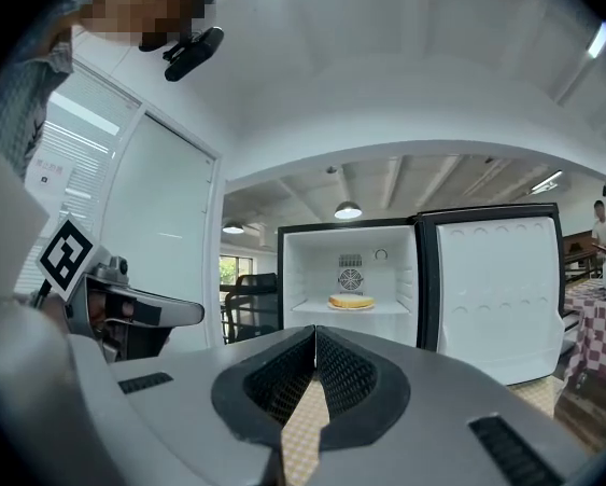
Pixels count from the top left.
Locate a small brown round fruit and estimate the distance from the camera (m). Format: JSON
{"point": null, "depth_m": null}
Between the point at (245, 278) and the point at (353, 258), which is nearer the lens? Format: JSON
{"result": "point at (353, 258)"}
